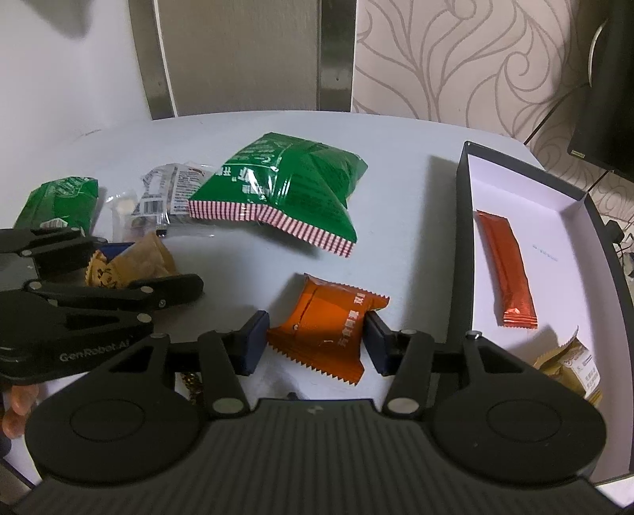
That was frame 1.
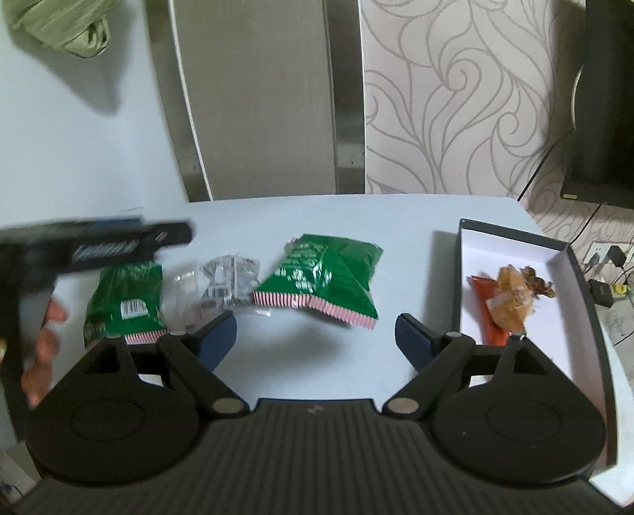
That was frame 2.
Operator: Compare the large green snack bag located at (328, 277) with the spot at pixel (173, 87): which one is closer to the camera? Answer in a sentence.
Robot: Pretty sure it's the large green snack bag located at (328, 277).
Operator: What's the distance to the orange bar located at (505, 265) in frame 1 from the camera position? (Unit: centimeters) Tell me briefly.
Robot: Close to 19.2 centimetres.
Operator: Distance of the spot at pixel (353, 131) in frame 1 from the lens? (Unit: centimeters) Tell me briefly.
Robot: Depth: 35.0 centimetres.
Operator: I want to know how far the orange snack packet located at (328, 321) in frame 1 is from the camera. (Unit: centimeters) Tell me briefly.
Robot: 13.4 centimetres, roughly.
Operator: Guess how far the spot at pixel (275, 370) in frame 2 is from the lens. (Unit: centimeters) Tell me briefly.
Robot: Maybe 24.9 centimetres.
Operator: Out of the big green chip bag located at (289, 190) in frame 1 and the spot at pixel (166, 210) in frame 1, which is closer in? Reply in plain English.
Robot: The big green chip bag located at (289, 190) in frame 1, by the look of it.
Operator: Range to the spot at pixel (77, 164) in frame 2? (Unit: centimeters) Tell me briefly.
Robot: About 44.7 centimetres from the camera.
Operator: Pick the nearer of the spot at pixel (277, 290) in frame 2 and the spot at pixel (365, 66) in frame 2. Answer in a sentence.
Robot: The spot at pixel (277, 290) in frame 2 sits closer.
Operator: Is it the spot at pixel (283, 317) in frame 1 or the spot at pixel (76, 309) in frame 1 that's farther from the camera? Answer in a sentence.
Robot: I think the spot at pixel (283, 317) in frame 1.
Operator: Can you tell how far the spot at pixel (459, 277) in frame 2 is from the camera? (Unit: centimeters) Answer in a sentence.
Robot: The depth is 27.5 centimetres.
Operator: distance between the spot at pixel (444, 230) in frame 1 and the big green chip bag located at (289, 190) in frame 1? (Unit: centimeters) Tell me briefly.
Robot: Around 14.0 centimetres.
